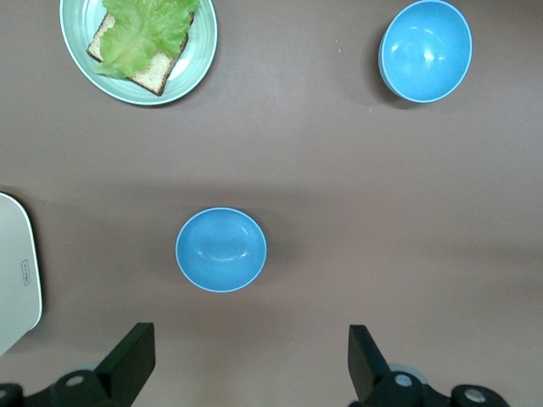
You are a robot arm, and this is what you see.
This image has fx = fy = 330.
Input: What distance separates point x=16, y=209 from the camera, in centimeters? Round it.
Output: 47 cm.
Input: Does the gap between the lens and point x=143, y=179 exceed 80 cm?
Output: Nope.
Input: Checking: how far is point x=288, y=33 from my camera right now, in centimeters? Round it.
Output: 48 cm.
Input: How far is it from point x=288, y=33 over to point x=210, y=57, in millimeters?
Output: 118 mm.
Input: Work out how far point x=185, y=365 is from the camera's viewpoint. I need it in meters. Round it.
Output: 0.59 m.
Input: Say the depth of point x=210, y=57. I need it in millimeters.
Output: 458 mm.
